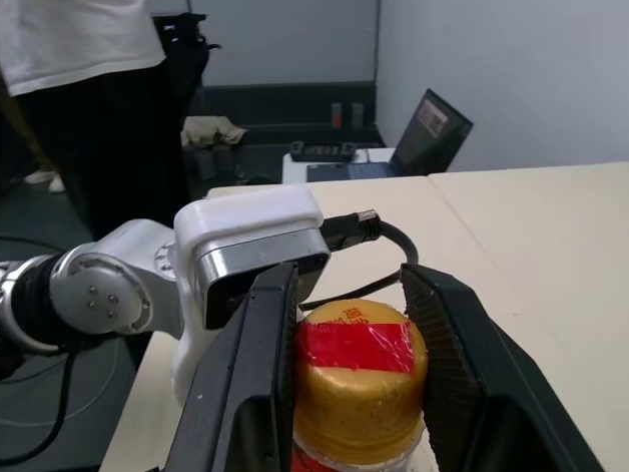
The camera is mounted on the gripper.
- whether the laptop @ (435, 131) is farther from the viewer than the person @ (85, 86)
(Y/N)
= Y
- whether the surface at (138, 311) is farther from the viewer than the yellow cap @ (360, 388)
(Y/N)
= Y
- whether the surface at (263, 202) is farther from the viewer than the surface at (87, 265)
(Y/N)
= N
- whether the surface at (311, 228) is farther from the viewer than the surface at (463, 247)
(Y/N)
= N
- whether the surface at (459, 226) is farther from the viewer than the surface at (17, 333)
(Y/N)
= Y
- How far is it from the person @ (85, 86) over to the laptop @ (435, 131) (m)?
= 0.759
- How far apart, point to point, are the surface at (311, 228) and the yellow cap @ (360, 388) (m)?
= 0.064
